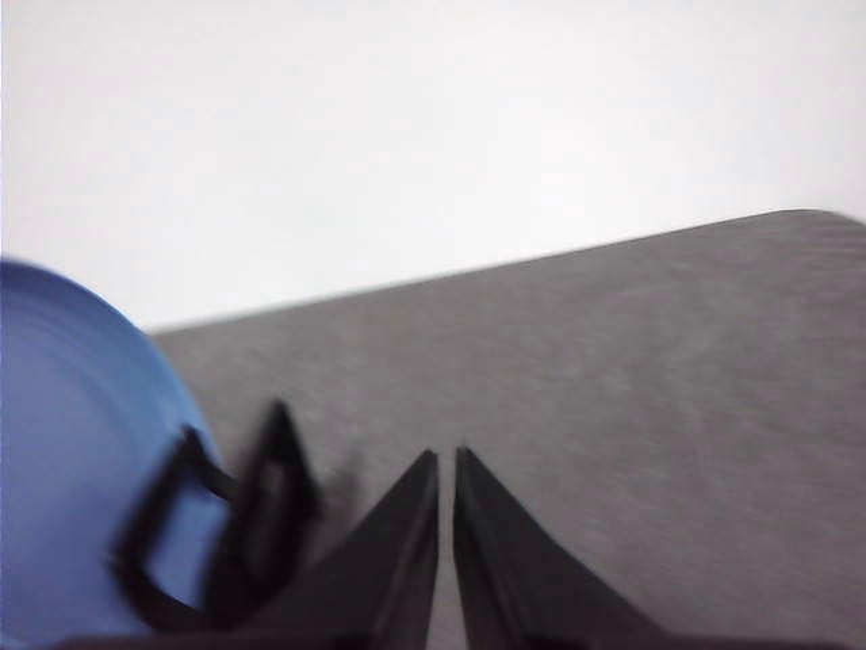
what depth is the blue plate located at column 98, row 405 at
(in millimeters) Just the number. 344
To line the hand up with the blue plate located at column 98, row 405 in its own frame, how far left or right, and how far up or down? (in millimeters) 195 to the left / 96 down
